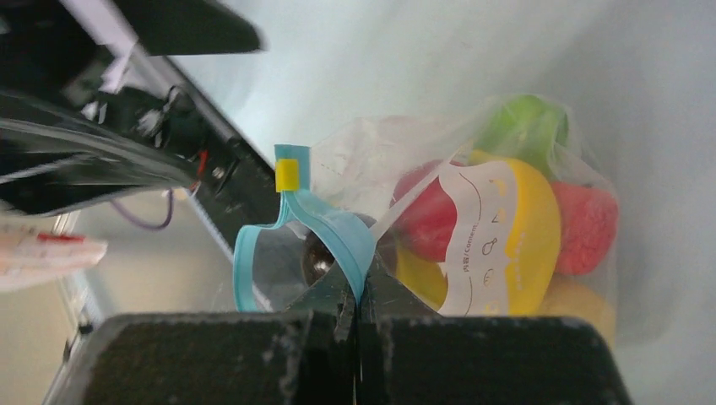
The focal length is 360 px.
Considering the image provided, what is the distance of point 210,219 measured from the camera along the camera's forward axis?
1.758 ft

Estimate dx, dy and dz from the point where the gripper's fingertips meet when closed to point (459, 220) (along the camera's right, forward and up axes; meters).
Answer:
(0.059, 0.066, 0.007)

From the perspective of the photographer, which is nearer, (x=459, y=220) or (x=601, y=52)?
(x=459, y=220)

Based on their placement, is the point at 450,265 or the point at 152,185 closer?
the point at 152,185

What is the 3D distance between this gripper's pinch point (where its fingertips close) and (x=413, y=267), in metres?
0.075

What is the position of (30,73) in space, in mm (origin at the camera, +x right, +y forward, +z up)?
(-153, 166, 60)

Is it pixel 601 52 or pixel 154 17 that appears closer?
pixel 154 17

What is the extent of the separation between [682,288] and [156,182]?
1.106 feet

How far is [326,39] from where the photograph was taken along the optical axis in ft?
1.454

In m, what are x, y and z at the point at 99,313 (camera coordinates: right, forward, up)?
(-0.509, 0.698, -0.213)

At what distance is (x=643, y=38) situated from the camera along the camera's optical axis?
0.275 meters

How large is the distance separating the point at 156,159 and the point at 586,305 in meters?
0.302

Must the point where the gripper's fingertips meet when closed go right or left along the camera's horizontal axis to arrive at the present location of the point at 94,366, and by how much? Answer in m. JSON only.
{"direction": "left", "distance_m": 0.024}

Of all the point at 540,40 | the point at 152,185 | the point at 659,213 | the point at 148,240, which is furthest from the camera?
the point at 148,240

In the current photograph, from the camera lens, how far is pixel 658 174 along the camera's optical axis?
0.872 feet

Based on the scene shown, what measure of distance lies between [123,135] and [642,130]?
13.14 inches

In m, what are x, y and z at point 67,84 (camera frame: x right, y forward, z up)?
(-0.149, 0.182, 0.060)

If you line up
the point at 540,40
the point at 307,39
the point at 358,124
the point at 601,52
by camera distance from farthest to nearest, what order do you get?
the point at 307,39, the point at 358,124, the point at 540,40, the point at 601,52

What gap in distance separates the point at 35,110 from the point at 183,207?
1.595 feet

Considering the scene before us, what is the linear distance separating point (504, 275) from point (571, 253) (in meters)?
0.091

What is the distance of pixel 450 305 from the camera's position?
20.8 cm

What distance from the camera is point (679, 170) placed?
10.23 inches

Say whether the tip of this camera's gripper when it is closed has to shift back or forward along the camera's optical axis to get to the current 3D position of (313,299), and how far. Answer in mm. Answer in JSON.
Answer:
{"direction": "back", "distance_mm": 65}

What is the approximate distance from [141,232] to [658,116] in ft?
2.367

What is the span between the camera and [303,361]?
0.032 meters

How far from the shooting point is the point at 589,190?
10.77 inches

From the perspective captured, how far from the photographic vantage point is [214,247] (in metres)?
0.526
